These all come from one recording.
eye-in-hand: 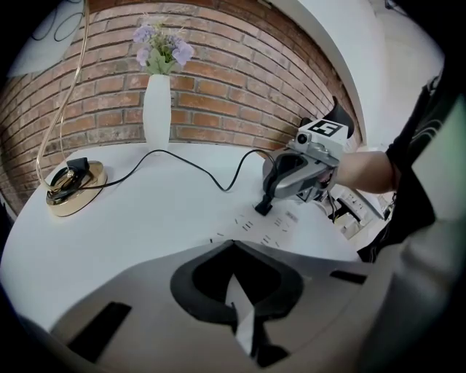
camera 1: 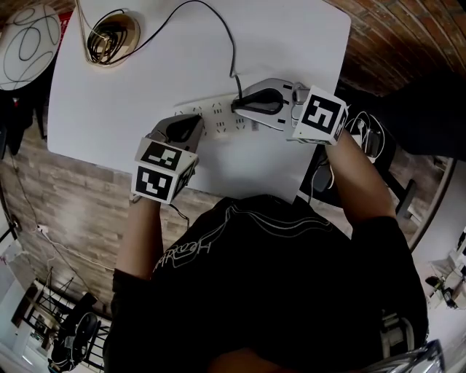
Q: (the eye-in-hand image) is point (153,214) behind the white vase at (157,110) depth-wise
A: no
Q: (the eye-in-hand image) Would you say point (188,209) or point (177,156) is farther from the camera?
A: point (177,156)
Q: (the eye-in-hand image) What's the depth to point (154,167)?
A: 9.1 inches
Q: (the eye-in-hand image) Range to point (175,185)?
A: 8.1 inches
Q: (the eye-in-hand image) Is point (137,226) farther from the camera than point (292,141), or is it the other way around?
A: point (292,141)
